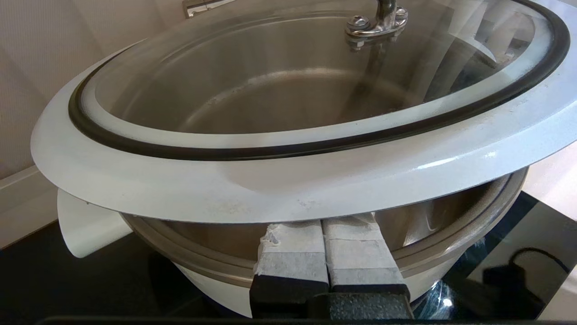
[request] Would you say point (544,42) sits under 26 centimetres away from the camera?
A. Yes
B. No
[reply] A.
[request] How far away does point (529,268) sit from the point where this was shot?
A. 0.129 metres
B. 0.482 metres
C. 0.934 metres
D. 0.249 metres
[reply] D.
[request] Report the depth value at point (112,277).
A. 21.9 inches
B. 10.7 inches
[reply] B.
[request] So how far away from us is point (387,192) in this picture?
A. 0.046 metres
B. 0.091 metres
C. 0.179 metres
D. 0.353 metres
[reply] B.
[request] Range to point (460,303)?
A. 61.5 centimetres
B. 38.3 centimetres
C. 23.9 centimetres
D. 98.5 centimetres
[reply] C.
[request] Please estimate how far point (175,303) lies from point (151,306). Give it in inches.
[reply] 0.8 inches
